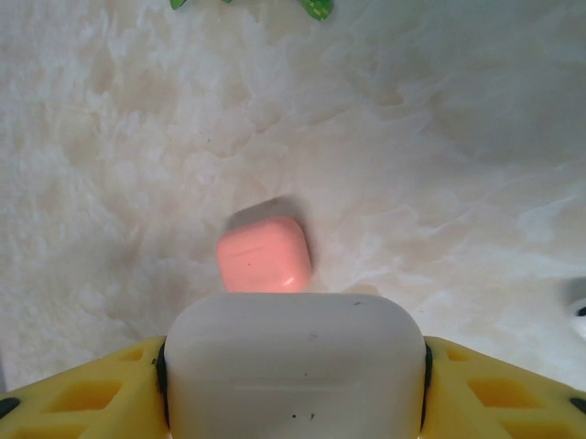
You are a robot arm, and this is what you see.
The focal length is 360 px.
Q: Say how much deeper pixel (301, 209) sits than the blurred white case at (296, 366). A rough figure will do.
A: 0.13 m.
